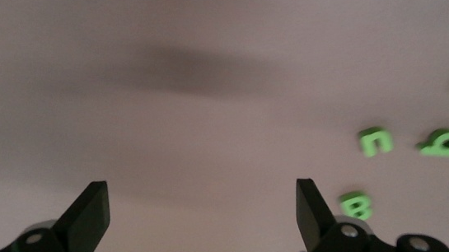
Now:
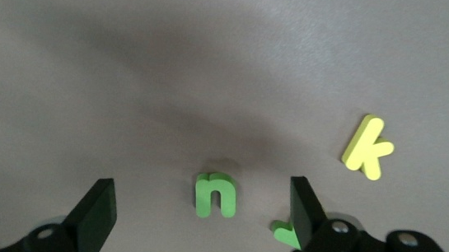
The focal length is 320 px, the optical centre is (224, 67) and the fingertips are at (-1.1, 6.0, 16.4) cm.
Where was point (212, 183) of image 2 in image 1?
[373, 135]
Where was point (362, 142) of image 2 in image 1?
out of view
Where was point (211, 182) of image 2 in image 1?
[372, 135]
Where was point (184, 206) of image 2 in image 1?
[355, 153]
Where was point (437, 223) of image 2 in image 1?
out of view
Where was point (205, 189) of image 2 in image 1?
[369, 140]
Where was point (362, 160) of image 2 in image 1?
out of view
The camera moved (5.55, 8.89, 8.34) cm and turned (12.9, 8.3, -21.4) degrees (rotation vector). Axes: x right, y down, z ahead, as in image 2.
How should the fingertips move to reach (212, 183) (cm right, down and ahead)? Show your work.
Match in image 1: (373, 135)
Lens distortion: small
Without the rotation = (373, 135) rotated by (-12.9, -8.3, 21.4) degrees = (282, 253)
Parallax in x = 282 − 212 = 70 px
Pixels from centre = 282 − 224 = 58 px
Depth = (focal length × move right − pixels from centre × move ahead) ÷ parallax = (320 × 5.55 − 58 × 8.34) ÷ 70 = (1776 − 483.72) ÷ 70 = 1292.28 ÷ 70 = 18.5 cm
Right of the camera = (x − centre x) × depth ÷ focal length = (212 − 224) × 18.5 ÷ 320 = -0.7 cm
Down from the camera = (y − centre y) × depth ÷ focal length = (183 − 67) × 18.5 ÷ 320 = 6.7 cm
Offset = (right, down, depth) − fingertips = (-0.7, 6.7, 18.5) − (-1.1, 6.0, 16.4) = (0.4, 0.7, 2.1) cm
Between the fingers? no
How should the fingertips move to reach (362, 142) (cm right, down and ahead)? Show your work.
Match in image 1: out of view, so can't triangulate
Depth by eye ≈ 17.8 cm
Right of the camera = (x − centre x) × depth ÷ focal length = (362 − 224) × 17.8 ÷ 320 = 7.7 cm
Down from the camera = (y − centre y) × depth ÷ focal length = (142 − 67) × 17.8 ÷ 320 = 4.2 cm
Offset = (right, down, depth) − fingertips = (7.7, 4.2, 17.8) − (-1.1, 6.0, 16.4) = (8.8, -1.8, 1.4) cm
Between the fingers? no
